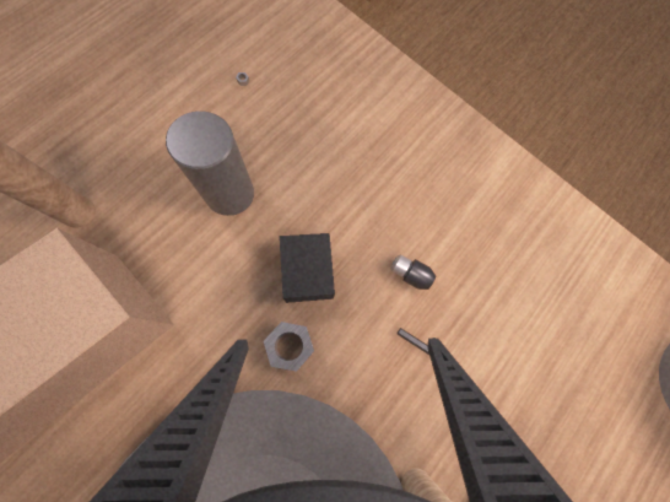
(1) How much is the distance from the nut near [273, 343] to the box near [19, 356]?
Solution: Around 13.7 cm, point to point.
(2) Between the plug near [414, 273] and the cylinder near [211, 161], which is further from where the shot was taken?
Solution: The plug is the more distant one.
(3) Judging from the image, how far is the surface at [369, 419] from the surface at [66, 134]?
Solution: Somewhere around 33.3 cm.
(4) Estimate depth: the box near [19, 356].
Solution: The depth is 19.2 cm.
(5) Which is the closer of the two, the nut near [273, 343] or the surface at [621, 117]?
Solution: The nut near [273, 343] is closest.
(6) Estimate the distance from the camera to the block near [307, 268].
Solution: Estimated at 25.4 cm.
(7) At what distance from the camera does the surface at [66, 134] appear?
Solution: The surface at [66, 134] sits about 30.2 cm away.
(8) Checking: how far is the surface at [606, 336] from my camera right now?
Solution: Approximately 27.5 cm.
